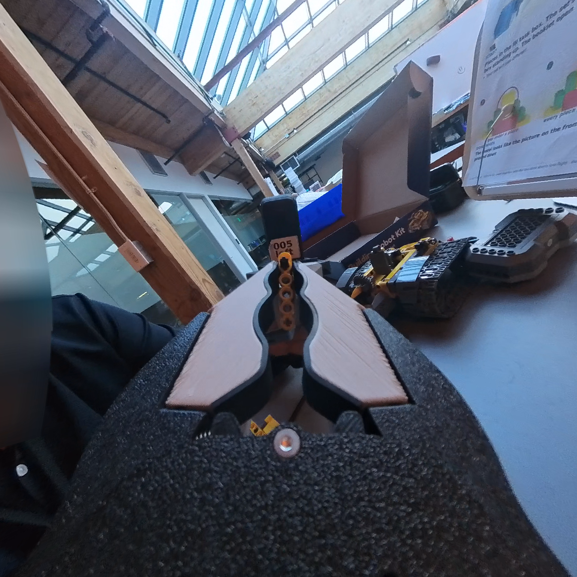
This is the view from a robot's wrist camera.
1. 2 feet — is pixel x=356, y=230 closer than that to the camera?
No.
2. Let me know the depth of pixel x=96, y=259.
10.4 feet.
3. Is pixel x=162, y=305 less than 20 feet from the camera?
Yes.
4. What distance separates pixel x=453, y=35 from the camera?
7.4 feet.
